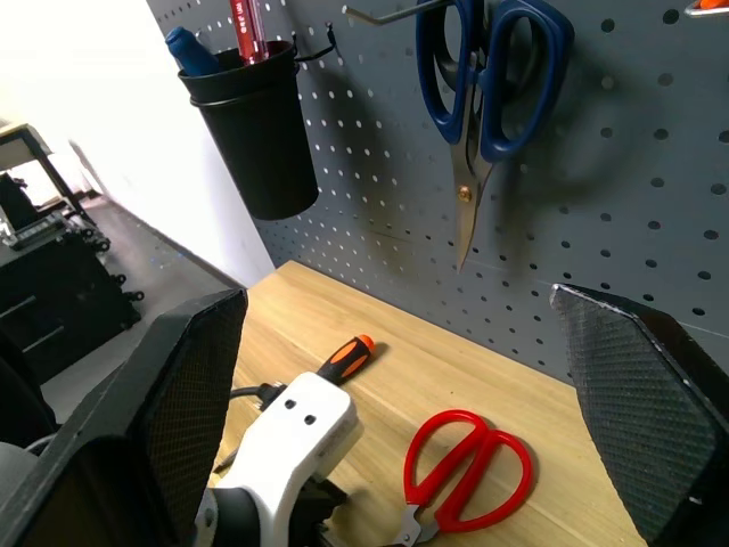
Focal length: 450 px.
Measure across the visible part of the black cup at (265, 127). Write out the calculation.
True size ≈ 13.5 cm
Endpoints: (231, 51), (303, 209)
Size in pixels = sqrt((303 - 231)^2 + (209 - 51)^2) = 174 px
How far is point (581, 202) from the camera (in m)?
0.26
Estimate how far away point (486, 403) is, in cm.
35.6
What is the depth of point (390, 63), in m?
0.30
